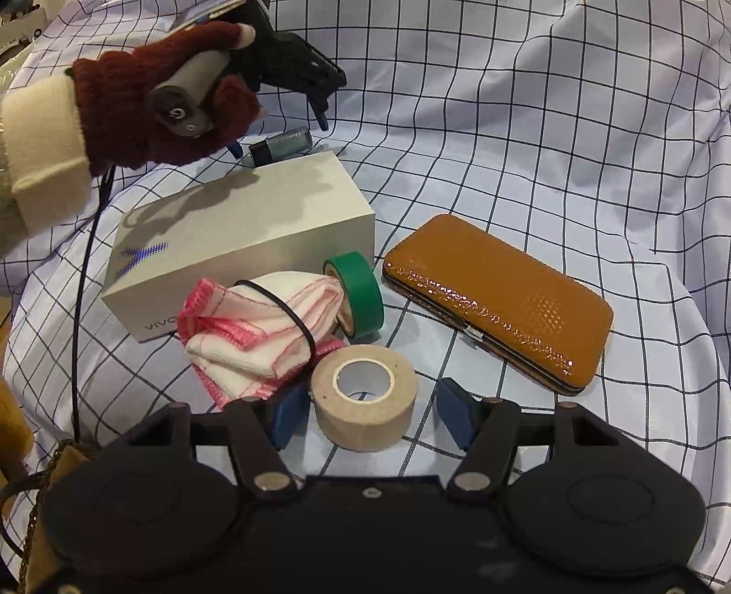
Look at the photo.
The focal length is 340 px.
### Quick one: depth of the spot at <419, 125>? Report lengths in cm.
33.8 cm.

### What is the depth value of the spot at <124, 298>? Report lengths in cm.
16.6 cm.

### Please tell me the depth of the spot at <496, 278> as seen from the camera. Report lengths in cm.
20.4 cm.

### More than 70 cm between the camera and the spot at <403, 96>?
No.

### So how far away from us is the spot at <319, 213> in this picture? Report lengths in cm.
19.8 cm.

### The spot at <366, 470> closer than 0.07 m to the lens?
No.

